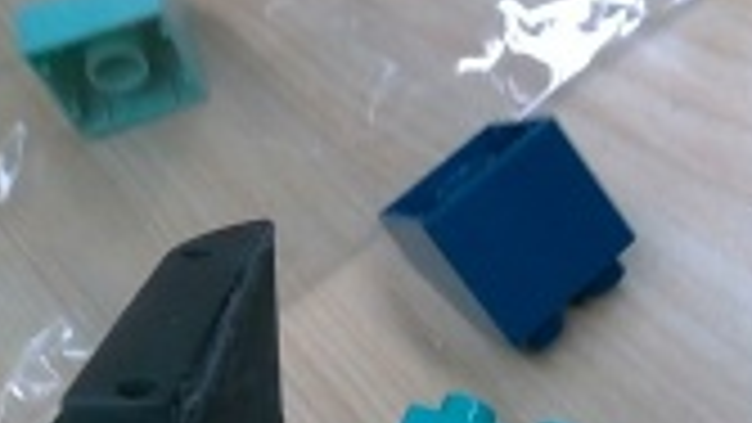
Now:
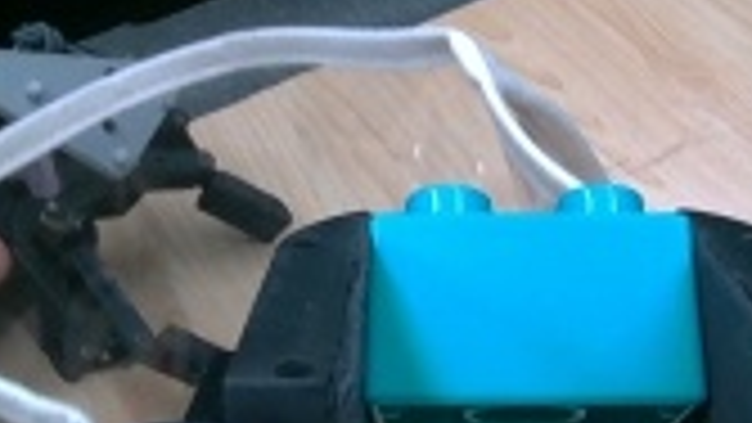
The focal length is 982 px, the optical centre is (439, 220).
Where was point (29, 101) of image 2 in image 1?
out of view
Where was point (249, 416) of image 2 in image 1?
on the gripper
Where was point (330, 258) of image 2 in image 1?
on the gripper
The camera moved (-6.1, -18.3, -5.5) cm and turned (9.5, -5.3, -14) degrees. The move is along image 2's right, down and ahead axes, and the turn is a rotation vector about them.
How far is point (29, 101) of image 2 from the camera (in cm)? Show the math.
Match in image 1: out of view, so can't triangulate
Depth ≈ 32.3 cm
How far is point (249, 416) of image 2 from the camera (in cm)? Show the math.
Match in image 1: it moves with the camera, so can't triangulate
Depth ≈ 7.2 cm
